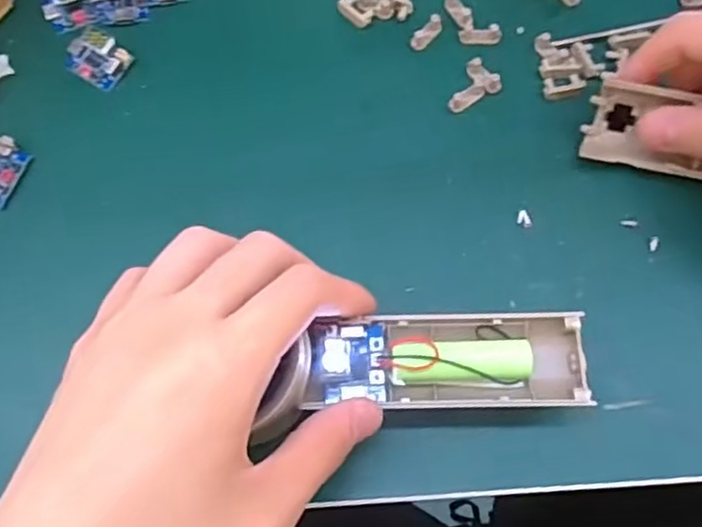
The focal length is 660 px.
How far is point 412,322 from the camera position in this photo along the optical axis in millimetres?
252

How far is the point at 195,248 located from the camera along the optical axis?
0.225 meters

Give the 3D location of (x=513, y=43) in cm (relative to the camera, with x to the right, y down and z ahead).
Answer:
(7.9, -10.7, 32.2)

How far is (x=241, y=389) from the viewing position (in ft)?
0.636

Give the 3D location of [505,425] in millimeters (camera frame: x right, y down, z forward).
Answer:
(63, 66, 273)

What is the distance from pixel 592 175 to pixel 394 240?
0.093 metres

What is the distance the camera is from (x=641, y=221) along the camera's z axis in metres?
0.290

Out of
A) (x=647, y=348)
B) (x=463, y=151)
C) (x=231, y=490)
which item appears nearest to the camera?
(x=231, y=490)

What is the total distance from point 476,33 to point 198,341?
0.211 metres

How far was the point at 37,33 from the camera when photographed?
33.2 centimetres

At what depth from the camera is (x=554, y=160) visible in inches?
11.79

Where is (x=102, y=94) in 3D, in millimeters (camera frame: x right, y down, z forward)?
(-122, -83, 322)

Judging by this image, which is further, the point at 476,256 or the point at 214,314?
the point at 476,256

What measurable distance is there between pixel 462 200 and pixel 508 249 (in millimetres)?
30

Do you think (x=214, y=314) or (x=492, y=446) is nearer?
(x=214, y=314)

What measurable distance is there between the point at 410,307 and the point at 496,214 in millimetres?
58

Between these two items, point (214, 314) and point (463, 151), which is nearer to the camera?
point (214, 314)

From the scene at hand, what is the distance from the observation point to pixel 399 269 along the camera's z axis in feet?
0.951

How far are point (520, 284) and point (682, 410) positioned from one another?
0.264 feet

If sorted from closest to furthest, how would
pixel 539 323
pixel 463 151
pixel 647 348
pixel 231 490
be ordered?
pixel 231 490 < pixel 539 323 < pixel 647 348 < pixel 463 151

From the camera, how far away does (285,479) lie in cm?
20.6

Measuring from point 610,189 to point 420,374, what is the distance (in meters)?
0.127

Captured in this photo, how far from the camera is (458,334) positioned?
0.254 metres
